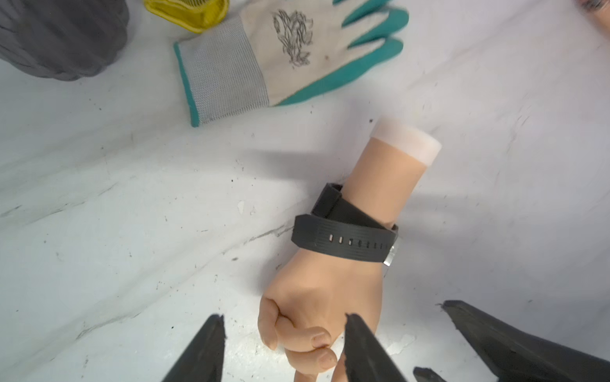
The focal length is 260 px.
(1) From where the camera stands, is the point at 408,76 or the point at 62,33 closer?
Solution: The point at 62,33.
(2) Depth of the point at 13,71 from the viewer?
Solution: 19.4 centimetres.
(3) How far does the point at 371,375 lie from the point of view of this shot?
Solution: 7.3 centimetres.
